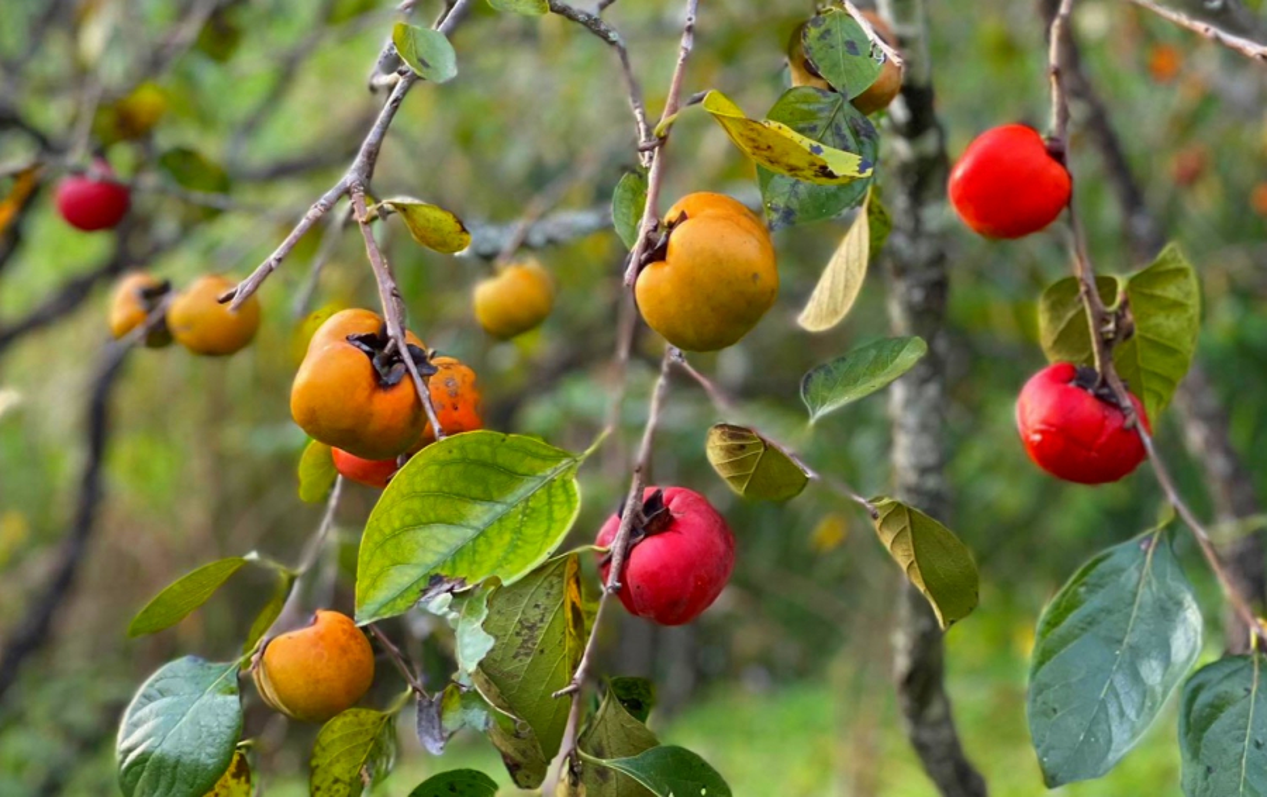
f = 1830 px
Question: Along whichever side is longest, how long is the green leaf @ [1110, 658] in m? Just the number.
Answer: 0.106

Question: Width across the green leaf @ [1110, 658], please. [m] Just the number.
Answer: 0.058

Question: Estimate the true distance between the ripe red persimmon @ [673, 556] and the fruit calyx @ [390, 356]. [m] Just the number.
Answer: 0.126

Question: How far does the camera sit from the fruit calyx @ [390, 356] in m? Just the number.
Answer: 0.646

